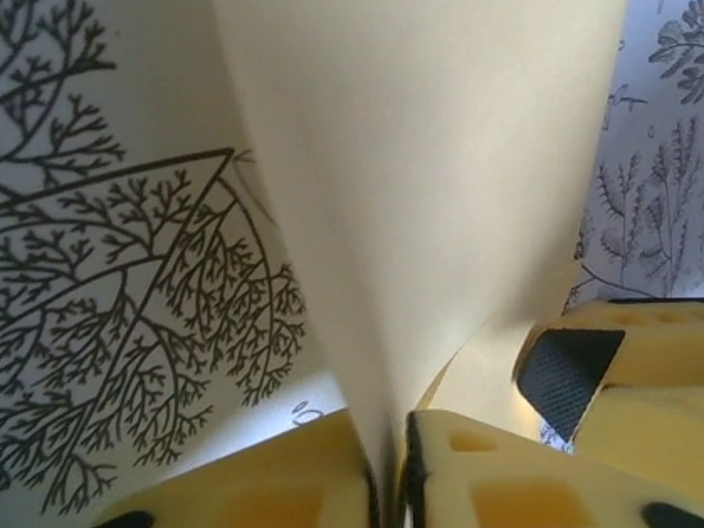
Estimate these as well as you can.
Q: What horizontal-and-vertical displacement aligns the gripper with the sheet at (430, 46), in inches? Leave out the unit. Positive means left and up.
A: +0, +2
Q: Measured only along the gripper's pointing direction, how far away from the fingertips is the sheet at (430, 46), in inches? Leave out the unit.
A: 1
